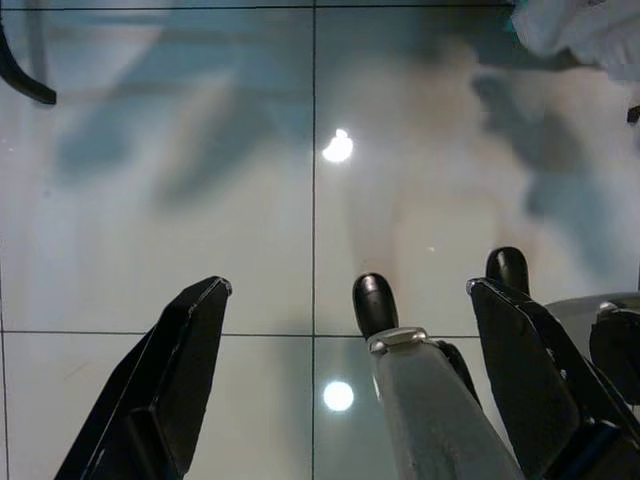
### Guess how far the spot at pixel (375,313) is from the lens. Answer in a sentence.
In this image, the depth of the spot at pixel (375,313) is roughly 672 mm.

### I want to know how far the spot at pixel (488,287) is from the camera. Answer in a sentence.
Along the camera's viewing axis, the spot at pixel (488,287) is 103 mm out.

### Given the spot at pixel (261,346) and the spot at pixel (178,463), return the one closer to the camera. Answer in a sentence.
In the comparison between the spot at pixel (261,346) and the spot at pixel (178,463), the closer to the camera is the spot at pixel (178,463).

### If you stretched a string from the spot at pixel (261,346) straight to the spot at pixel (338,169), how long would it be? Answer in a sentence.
In the real scene, the spot at pixel (261,346) and the spot at pixel (338,169) are separated by 338 mm, point to point.

